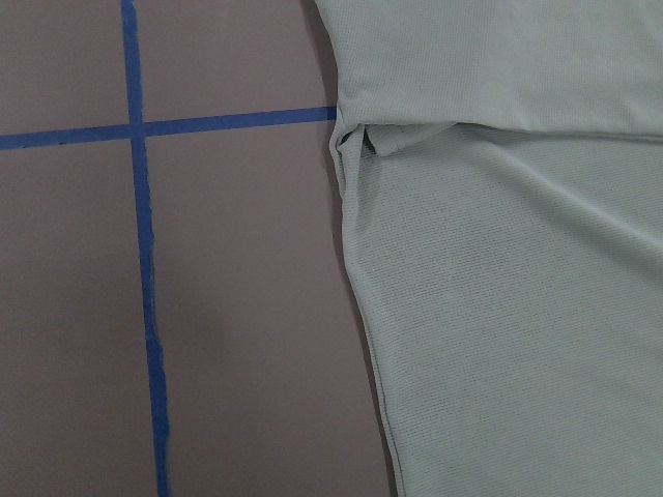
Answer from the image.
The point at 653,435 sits 31.5 cm from the camera.
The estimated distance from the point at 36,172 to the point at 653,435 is 43.5 cm.
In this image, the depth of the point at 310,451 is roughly 29.5 cm.
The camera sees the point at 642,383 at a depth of 32.0 cm.
